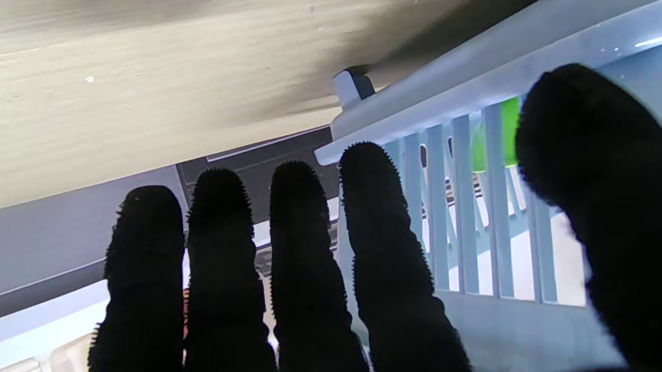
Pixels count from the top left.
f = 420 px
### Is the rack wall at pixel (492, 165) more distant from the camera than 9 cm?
Yes

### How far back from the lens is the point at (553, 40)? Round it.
18 cm

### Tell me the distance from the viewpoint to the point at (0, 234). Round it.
47 cm

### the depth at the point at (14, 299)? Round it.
47 cm

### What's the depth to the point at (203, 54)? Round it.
21 cm

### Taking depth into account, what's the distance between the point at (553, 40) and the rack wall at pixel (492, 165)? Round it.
6 cm

